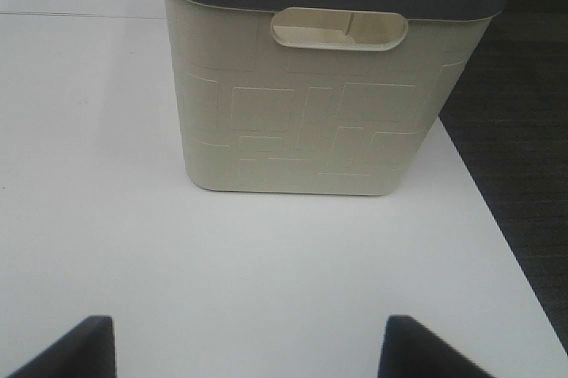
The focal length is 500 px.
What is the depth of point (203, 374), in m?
0.32
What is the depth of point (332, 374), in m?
0.33
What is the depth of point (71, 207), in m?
0.41
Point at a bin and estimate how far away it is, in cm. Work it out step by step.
Position in the image: (329, 110)
Opposite edges: (176, 98), (447, 98)
Span in the image = 447 − 176 = 271 px
Physical span ≈ 18.4 cm
Depth = focal length × physical span ÷ span in the image = 500 × 18.4 ÷ 271 = 33.9 cm
